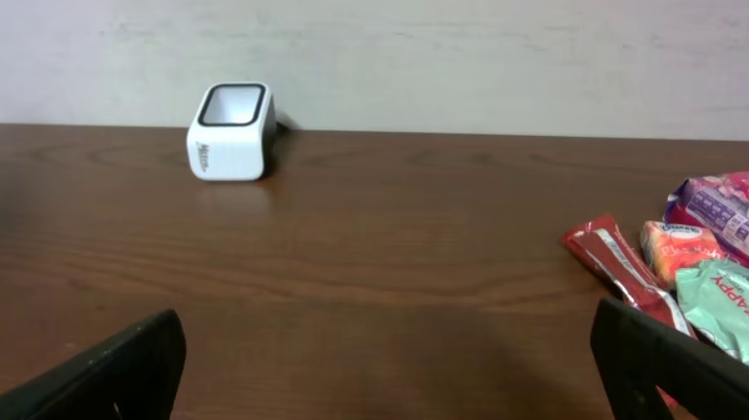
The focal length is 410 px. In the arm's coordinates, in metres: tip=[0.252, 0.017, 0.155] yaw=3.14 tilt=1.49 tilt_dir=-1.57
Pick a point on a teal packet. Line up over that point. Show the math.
Teal packet: pixel (728, 299)
Spot straight below the gripper: below the picture
Error right in the picture ≈ 0.230 m
Error up in the picture ≈ 0.134 m
Picture right, in the arm's axes = (cos(yaw), sin(yaw)) = (cos(3.14), sin(3.14)) = (-1.000, 0.002)
Picture up, in the arm's axes = (-sin(yaw), cos(yaw)) = (-0.002, -1.000)
Move = error right × picture right + error up × picture up = 0.230 × (-1.000, 0.002) + 0.134 × (-0.002, -1.000) = (-0.230, -0.134) m
Goal = tip + move = (0.252, 0.017) + (-0.230, -0.134) = (0.022, -0.117) m
Length of the move = √((-0.230)² + (-0.134)²) = 0.266 m
Already lined up (within 0.02 m)? 0.266 ≥ 0.02, so no
